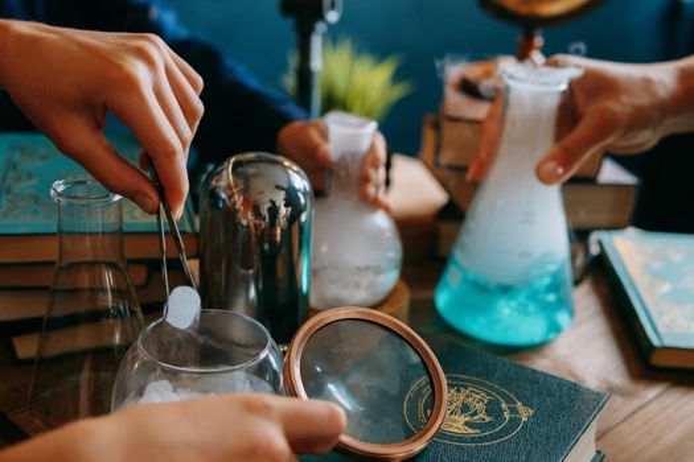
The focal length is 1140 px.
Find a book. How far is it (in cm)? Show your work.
Location: (577, 193)
Edges: (421, 159), (635, 203)
Size in pixels = √((635 − 421)² + (203 − 159)²) = 218 px
Actual size ≈ 16.9 cm
Depth = focal length × actual size ÷ size in pixels = 1140 × 16.9 ÷ 218 = 88.4 cm
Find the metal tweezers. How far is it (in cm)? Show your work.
Location: (172, 231)
Edges: (148, 155), (168, 297)
Size in pixels = √((168 − 148)² + (297 − 155)²) = 143 px
Actual size ≈ 7.6 cm
Depth = focal length × actual size ÷ size in pixels = 1140 × 7.6 ÷ 143 = 60.6 cm
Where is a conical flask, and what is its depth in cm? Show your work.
Location: (516, 227)
Edges: (497, 343), (534, 66)
Size in pixels = √((534 − 497)² + (343 − 66)²) = 279 px
Actual size ≈ 18.5 cm
Depth = focal length × actual size ÷ size in pixels = 1140 × 18.5 ÷ 279 = 75.6 cm
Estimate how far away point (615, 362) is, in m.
0.772
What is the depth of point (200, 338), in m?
0.575
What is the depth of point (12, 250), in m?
0.681
